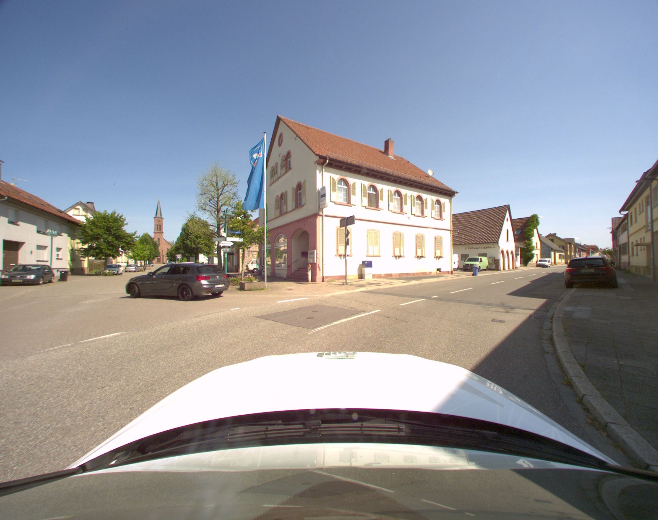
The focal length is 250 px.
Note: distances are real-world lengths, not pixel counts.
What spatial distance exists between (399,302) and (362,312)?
7.20ft

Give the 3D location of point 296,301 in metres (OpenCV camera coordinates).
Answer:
(-1.45, 1.64, 9.52)

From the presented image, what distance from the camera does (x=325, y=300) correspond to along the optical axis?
9.69m

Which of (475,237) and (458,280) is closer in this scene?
(458,280)

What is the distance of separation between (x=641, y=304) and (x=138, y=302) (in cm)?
1680

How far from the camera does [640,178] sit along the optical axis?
53.2ft

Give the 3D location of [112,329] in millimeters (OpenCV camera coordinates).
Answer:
(-5090, 1613, 5678)

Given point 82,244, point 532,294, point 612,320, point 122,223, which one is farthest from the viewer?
point 122,223

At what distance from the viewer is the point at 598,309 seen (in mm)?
6934

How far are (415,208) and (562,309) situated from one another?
16.3 m

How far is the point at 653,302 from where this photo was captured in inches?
317

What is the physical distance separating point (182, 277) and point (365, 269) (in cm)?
1223

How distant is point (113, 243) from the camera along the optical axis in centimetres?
3181

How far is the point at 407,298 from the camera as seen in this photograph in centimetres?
1013

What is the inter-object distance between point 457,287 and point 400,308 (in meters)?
7.74

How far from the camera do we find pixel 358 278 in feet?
60.9

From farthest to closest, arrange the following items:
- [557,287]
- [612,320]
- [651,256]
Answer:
[651,256] → [557,287] → [612,320]

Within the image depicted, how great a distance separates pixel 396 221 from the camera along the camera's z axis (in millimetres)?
20954

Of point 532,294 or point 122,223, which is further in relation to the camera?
point 122,223

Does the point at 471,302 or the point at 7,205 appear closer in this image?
the point at 471,302

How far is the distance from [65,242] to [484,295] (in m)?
44.0

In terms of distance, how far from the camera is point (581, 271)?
42.0 feet

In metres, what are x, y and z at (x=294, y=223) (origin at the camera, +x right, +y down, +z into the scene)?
(-3.09, -2.76, 19.59)
